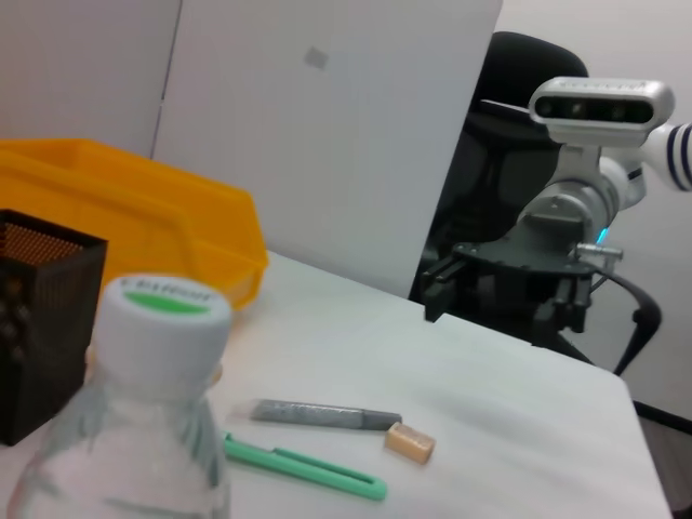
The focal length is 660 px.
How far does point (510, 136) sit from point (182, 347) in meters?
1.789

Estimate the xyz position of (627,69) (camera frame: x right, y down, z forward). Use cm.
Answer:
(94.9, -63.3, 218.6)

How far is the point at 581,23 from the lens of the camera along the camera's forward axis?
2.177 m

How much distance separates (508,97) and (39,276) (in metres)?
1.678

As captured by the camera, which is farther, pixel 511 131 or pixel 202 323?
pixel 511 131

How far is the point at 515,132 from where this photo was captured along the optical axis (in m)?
1.821

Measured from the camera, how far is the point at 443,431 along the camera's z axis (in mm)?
522

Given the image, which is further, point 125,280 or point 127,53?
point 127,53

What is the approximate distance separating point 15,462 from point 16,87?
0.386 meters

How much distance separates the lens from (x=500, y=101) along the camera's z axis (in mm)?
1835

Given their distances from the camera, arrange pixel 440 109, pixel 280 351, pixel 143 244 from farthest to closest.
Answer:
pixel 440 109 > pixel 280 351 > pixel 143 244

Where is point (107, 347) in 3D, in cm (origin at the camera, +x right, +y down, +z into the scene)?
(-5.3, 2.0, 15.2)

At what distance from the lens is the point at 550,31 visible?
7.212ft

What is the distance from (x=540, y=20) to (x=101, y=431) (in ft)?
7.619

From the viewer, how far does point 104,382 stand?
0.155 metres

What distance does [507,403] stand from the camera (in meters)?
0.607

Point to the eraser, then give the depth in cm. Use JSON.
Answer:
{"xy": [411, 441], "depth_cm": 46.6}

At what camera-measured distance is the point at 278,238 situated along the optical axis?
2.943ft
